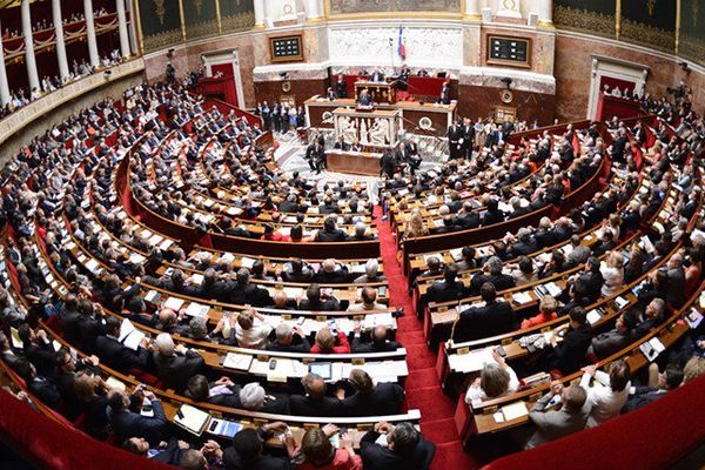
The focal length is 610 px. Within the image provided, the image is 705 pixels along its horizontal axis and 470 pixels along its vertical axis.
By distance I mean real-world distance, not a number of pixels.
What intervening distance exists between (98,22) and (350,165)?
541 inches

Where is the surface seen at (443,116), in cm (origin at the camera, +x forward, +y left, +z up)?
(2423, -362, 469)

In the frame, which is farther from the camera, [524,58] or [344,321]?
[524,58]

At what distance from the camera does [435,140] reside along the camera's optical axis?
967 inches

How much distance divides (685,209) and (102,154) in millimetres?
16666

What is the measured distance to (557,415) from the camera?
5891 millimetres

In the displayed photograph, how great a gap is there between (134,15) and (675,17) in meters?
22.5

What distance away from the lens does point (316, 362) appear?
7.35 m

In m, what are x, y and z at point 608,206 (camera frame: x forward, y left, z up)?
(11.91, -4.99, 0.56)

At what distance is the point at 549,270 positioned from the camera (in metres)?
9.49

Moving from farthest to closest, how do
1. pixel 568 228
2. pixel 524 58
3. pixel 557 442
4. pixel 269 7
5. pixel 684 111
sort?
pixel 269 7 > pixel 524 58 > pixel 684 111 > pixel 568 228 > pixel 557 442

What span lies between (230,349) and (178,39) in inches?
1028

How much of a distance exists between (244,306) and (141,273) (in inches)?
99.2

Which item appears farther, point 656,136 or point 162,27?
point 162,27

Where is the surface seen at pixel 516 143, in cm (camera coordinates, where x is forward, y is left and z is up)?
(2167, -582, 324)

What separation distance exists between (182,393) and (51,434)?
15.6 feet

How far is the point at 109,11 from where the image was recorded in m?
28.2

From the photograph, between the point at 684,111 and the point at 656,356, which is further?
the point at 684,111

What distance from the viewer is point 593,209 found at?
38.8 feet

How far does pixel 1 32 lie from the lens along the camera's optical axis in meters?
23.1

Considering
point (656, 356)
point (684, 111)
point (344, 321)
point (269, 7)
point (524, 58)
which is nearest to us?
point (656, 356)

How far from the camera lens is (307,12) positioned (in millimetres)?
28250

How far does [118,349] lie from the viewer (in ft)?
25.6
